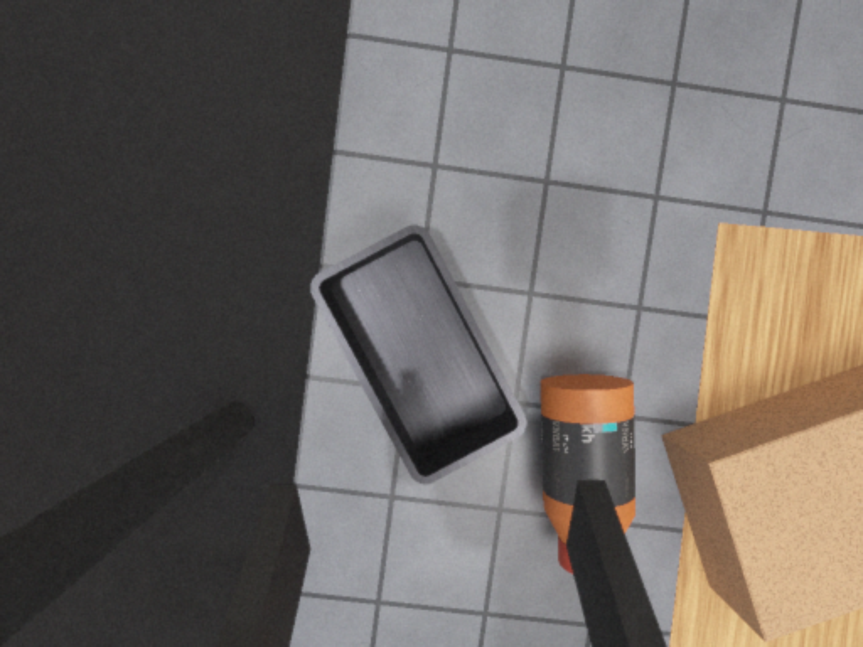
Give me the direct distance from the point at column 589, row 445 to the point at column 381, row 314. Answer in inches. 4.6 in.
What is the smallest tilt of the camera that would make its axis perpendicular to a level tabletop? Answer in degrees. 4°.
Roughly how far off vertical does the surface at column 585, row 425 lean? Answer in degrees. 71°.
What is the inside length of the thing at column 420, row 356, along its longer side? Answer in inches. 3.9 in.
